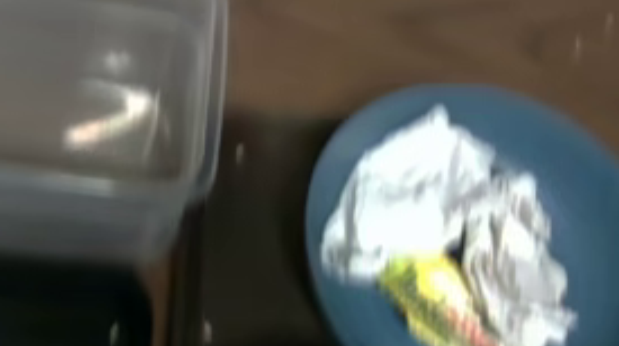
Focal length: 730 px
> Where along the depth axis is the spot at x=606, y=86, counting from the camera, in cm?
Approximately 54.4 cm
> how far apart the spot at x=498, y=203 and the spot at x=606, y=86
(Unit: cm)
Approximately 17.9 cm
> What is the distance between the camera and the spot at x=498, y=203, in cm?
Approximately 41.9 cm
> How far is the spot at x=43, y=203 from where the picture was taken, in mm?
Approximately 307 mm
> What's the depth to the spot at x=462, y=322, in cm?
Approximately 38.8 cm
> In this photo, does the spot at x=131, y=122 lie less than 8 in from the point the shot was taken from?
No
